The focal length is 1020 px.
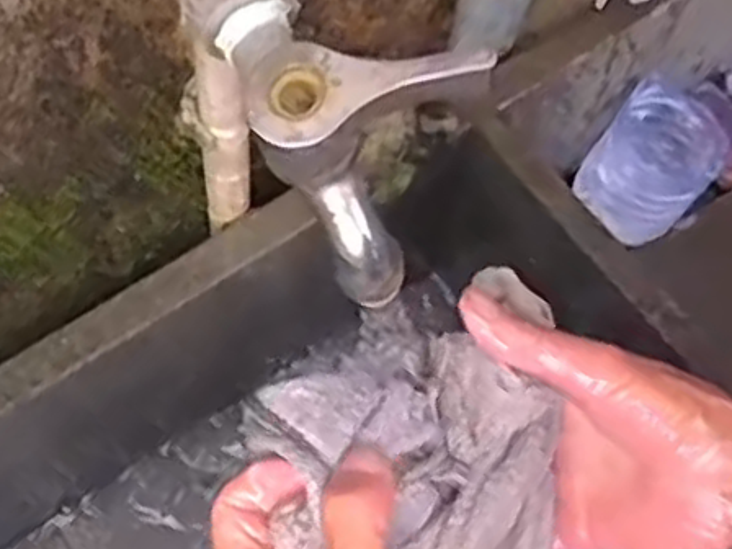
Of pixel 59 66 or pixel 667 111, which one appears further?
pixel 667 111

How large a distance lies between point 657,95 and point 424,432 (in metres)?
0.352

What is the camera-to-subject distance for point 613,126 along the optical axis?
2.048 feet

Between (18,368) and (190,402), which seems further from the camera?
(190,402)

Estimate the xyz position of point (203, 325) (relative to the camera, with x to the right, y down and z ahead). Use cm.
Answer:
(-10.0, 3.2, 62.6)

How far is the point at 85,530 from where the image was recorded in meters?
0.572

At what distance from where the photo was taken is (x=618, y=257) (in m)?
0.498

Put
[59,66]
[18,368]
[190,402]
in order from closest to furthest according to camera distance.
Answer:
[59,66] → [18,368] → [190,402]

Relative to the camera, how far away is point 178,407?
1.997 feet

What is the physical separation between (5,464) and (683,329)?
1.241 ft

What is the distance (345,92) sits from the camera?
270 millimetres

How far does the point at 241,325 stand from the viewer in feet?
2.042

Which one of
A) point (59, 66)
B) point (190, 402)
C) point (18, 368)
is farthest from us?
point (190, 402)

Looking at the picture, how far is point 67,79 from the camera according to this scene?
1.233 feet

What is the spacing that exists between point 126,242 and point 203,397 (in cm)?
14.8

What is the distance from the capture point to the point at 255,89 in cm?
27.4

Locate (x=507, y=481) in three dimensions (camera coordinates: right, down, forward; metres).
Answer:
(0.054, 0.080, 0.390)

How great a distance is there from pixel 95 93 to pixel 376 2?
14.3 cm

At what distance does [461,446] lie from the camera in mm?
398

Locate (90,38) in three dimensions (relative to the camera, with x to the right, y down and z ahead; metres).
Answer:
(-0.097, -0.082, 0.366)

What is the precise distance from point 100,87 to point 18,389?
145mm

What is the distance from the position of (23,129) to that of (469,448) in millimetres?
208

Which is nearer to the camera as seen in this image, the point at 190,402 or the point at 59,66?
the point at 59,66
